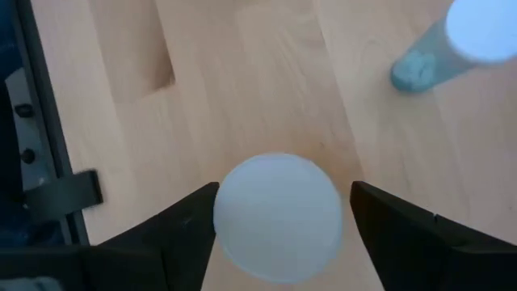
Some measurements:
Given that the white cap seen at (277,217) won't move, must the pale blue bottle seen at (433,60) go left or right to reach it?

left

Should the gripper be moved down or up in the picture so that it moves away from the pale blue bottle seen at (433,60)?

down

To place the pale blue bottle seen at (433,60) at the white cap seen at (277,217), would a person move it down or up in the picture?

down

